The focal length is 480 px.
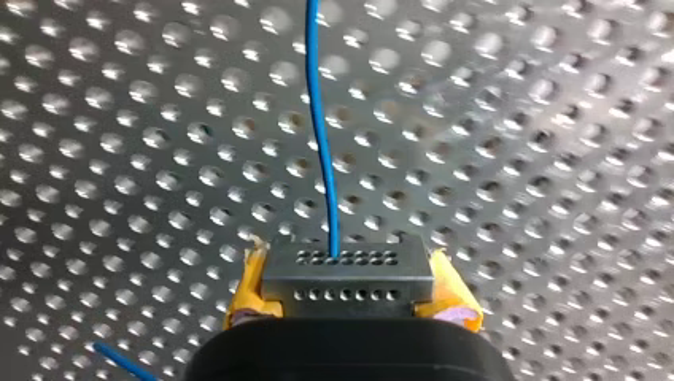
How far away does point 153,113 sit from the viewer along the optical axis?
204mm

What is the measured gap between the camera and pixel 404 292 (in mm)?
114

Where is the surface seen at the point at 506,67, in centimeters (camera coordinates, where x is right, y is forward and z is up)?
(6.4, 18.4, 5.2)

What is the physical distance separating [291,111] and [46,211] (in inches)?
5.12

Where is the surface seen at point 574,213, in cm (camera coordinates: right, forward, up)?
(10.1, 20.6, -0.4)

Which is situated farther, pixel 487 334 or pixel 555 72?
pixel 487 334

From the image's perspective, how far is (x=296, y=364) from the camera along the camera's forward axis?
76mm

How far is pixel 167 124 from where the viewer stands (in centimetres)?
20.5

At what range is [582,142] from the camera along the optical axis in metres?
0.19

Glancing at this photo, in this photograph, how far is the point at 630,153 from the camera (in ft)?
0.64

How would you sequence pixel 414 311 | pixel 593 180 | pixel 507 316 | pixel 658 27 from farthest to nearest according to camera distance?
pixel 507 316, pixel 593 180, pixel 658 27, pixel 414 311

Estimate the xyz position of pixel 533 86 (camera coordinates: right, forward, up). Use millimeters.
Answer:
(75, 186, 46)

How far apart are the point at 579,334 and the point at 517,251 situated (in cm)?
5.6

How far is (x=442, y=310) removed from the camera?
0.370 ft

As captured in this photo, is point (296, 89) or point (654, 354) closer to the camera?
point (296, 89)

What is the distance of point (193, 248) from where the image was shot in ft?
0.76

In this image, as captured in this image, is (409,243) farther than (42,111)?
No

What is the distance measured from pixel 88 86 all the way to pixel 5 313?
0.467 feet

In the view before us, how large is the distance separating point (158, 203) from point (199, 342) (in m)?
0.08

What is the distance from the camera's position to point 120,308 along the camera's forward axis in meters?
0.25

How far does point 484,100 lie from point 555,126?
0.100 ft

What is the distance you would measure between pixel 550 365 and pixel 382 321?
0.20 m

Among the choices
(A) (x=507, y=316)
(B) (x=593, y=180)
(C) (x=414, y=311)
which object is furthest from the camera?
(A) (x=507, y=316)
